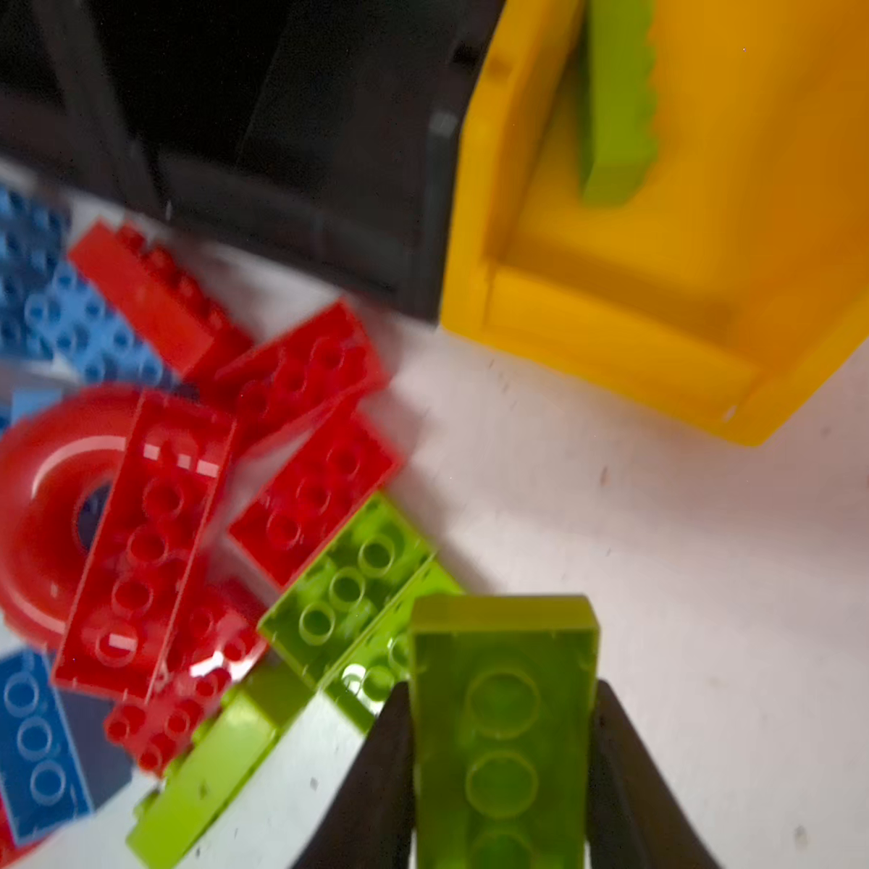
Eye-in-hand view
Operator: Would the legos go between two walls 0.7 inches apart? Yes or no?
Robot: No
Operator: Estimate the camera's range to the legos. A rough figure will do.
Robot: About 7 inches.
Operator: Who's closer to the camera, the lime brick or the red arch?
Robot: Pretty sure it's the lime brick.
